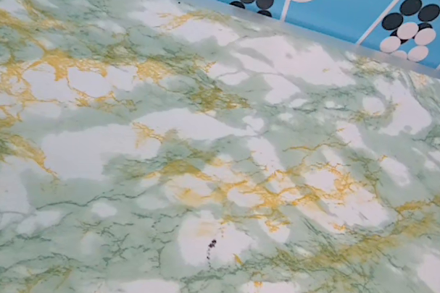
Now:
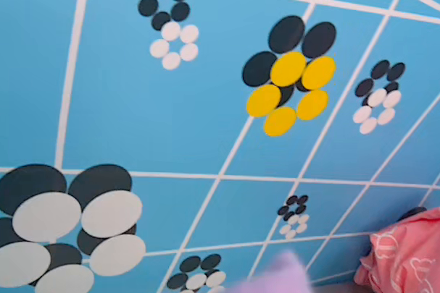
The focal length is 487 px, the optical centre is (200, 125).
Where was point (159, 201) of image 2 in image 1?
out of view
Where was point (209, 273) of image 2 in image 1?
[422, 26]
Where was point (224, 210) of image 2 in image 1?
out of view
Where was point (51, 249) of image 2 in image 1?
out of view
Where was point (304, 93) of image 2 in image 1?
out of view
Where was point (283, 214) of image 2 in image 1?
out of view
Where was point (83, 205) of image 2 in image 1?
out of view
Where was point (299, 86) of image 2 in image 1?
out of view
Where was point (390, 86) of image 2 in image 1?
out of view
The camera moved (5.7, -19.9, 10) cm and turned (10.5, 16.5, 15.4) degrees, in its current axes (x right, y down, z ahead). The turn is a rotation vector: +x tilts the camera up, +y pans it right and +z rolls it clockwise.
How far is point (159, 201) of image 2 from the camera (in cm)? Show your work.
Match in image 1: out of view, so can't triangulate
Depth ≈ 45.1 cm
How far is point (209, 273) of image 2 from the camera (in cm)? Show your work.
Match in image 1: (422, 26)
Lens distortion: small, but non-square pixels can throw off triangulation
Depth ≈ 55.3 cm
